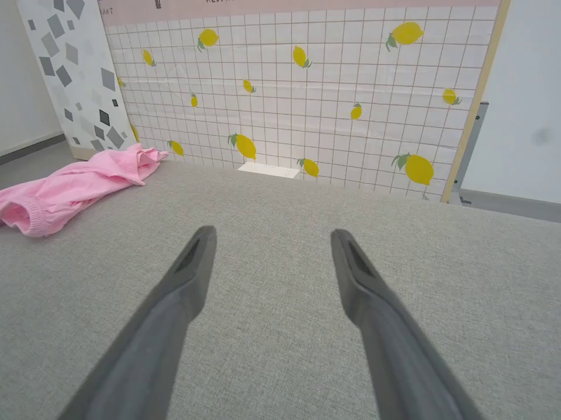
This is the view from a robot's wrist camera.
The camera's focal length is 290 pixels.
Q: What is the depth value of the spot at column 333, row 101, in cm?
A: Roughly 86.4 cm.
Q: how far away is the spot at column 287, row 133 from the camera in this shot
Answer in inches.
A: Roughly 38.3 in.
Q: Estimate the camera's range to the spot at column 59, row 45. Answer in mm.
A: Roughly 1141 mm.
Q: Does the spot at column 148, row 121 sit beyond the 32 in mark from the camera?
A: Yes.
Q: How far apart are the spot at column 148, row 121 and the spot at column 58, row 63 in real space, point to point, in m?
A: Roughly 0.513 m.
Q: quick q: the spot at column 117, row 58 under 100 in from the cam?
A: Yes.
